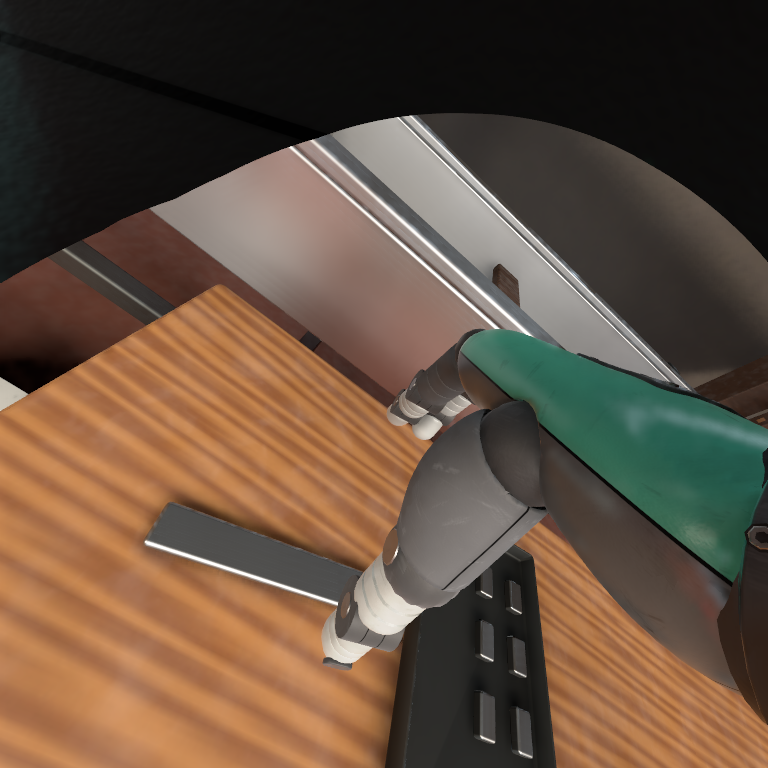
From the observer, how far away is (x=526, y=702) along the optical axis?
0.361 metres

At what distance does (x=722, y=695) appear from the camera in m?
0.587

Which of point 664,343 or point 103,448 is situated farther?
point 664,343

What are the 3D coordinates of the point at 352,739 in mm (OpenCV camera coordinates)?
(-25, 277, 262)

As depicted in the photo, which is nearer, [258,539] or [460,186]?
[258,539]

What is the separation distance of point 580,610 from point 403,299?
589 mm

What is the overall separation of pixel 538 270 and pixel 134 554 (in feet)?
5.171

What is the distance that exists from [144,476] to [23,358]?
1036mm

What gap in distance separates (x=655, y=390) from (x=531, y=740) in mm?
435

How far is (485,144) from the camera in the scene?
10.717 feet

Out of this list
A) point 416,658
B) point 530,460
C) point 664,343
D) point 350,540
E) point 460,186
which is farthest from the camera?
point 664,343

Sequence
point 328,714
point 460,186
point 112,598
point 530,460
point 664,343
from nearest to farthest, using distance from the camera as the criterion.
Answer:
point 530,460 → point 112,598 → point 328,714 → point 460,186 → point 664,343

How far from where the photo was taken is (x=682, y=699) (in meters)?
0.518

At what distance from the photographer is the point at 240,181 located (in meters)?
0.619

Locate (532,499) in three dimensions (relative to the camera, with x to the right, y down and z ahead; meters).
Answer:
(0.040, 0.031, 0.090)

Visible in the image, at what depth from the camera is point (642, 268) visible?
352.8 cm

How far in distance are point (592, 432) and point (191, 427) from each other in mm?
337

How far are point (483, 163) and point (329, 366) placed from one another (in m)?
3.782

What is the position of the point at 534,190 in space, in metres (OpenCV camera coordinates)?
(1.517, -1.951, 3.380)

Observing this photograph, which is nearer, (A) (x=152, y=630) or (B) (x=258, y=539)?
(A) (x=152, y=630)

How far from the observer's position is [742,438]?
0.199 ft

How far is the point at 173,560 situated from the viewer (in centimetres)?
25.8

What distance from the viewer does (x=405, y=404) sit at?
8.67 inches
